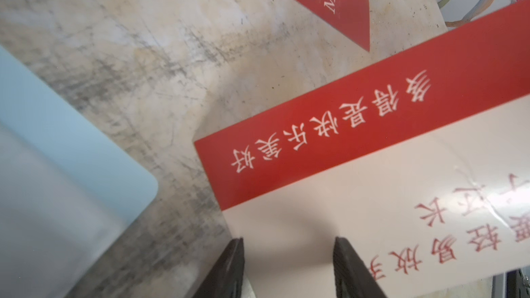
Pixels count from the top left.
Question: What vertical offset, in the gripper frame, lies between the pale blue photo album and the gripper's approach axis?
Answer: 57mm up

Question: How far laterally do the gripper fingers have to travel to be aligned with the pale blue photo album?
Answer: 76mm left

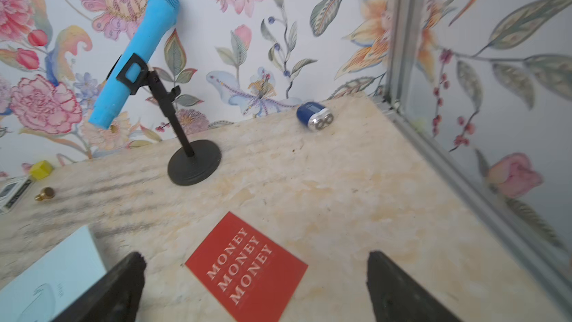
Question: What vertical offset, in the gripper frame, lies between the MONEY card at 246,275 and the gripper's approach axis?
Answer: 190mm down

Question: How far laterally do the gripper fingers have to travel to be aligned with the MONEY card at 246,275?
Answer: 12mm left

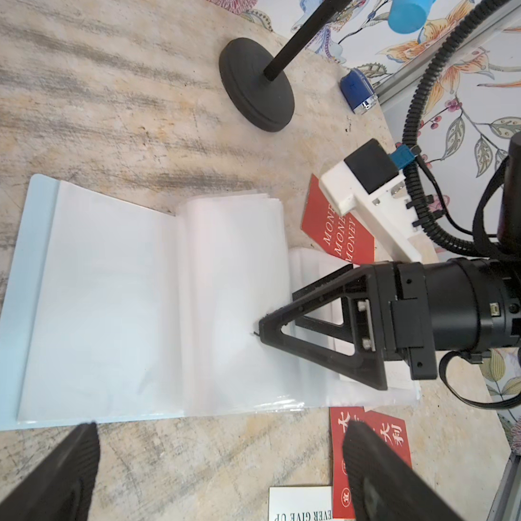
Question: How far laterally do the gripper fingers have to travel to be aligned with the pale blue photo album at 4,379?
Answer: 119mm left

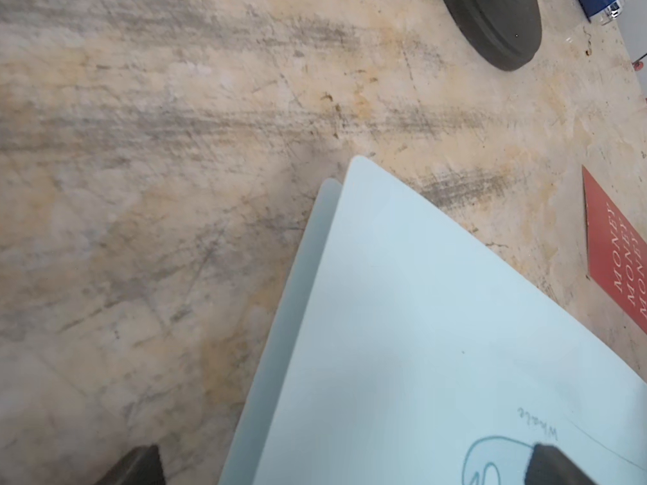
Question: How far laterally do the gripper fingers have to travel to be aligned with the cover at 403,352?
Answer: 18mm right

